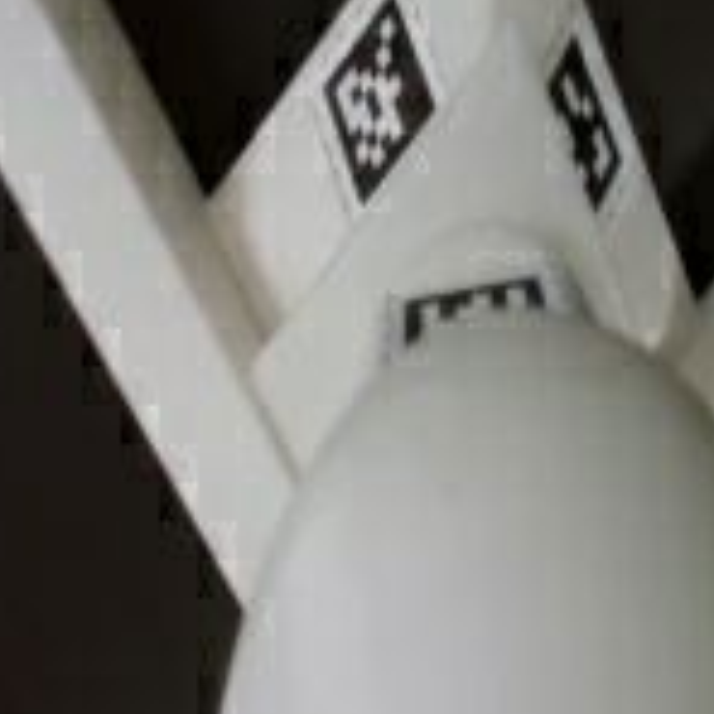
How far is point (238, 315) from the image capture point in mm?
178

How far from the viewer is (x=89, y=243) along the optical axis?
0.161 meters

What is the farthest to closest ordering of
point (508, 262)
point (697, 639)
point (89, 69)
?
point (89, 69)
point (508, 262)
point (697, 639)

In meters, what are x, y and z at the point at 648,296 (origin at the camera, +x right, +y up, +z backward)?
(0.068, 0.008, -0.173)

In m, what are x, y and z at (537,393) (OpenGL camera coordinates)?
(0.016, -0.002, -0.066)

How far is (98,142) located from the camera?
15.7 centimetres

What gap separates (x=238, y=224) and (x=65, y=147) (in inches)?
1.54

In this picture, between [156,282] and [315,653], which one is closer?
[315,653]

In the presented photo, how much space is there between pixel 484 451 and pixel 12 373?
16.9 centimetres

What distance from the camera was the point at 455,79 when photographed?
160mm

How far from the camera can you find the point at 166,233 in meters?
0.163

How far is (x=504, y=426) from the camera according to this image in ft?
0.211

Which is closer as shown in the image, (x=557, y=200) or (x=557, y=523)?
(x=557, y=523)

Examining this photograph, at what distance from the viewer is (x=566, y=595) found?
0.058 metres

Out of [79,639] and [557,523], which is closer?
[557,523]

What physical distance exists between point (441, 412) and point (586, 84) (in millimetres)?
116

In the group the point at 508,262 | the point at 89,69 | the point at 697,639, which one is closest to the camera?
the point at 697,639

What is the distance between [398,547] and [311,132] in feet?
0.394

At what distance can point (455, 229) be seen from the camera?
0.125m

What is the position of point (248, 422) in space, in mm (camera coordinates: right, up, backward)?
(-23, -8, -167)

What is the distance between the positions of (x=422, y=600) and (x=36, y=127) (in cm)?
12.3

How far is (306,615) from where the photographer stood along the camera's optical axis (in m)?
0.066
